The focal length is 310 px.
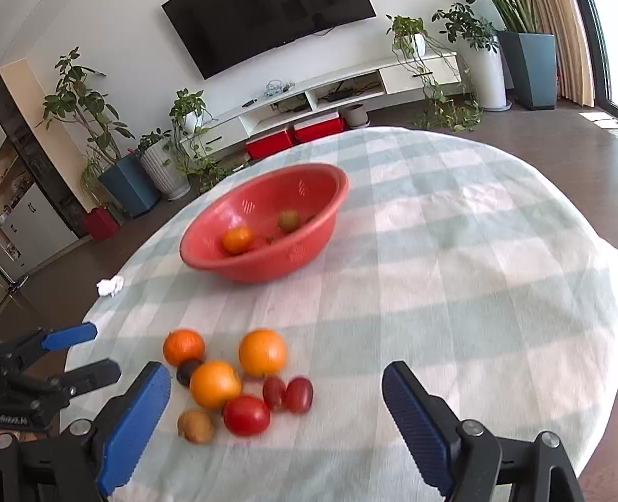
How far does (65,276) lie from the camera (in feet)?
7.553

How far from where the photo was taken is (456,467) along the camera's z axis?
0.056 metres

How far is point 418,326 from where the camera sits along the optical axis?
211 mm

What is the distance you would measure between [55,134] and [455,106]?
3518 millimetres

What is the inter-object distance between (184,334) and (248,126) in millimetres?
2081

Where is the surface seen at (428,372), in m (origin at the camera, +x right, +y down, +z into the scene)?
(0.081, 0.077, 0.180)

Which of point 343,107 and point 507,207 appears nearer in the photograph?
point 507,207

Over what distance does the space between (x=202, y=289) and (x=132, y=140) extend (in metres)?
2.617

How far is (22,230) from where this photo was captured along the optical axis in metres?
2.795

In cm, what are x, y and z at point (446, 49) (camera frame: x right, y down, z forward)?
(91.3, -131.0, 151.9)

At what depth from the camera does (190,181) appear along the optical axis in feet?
7.863

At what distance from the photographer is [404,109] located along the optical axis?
79.74 inches

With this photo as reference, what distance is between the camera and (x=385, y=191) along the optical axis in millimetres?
372

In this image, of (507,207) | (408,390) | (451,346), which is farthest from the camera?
(507,207)

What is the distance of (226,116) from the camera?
6.695ft

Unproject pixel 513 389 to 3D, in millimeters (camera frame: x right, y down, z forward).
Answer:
(131, 81, 145)

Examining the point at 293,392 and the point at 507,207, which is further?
the point at 507,207

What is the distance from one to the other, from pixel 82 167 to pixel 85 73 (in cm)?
103.2

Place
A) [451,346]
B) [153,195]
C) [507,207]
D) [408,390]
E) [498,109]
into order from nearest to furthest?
[408,390] < [451,346] < [507,207] < [498,109] < [153,195]

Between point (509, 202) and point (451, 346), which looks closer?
point (451, 346)

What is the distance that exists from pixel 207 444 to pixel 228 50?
2378 millimetres

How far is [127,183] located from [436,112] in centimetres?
240.5

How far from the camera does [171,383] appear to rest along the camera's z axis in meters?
0.246
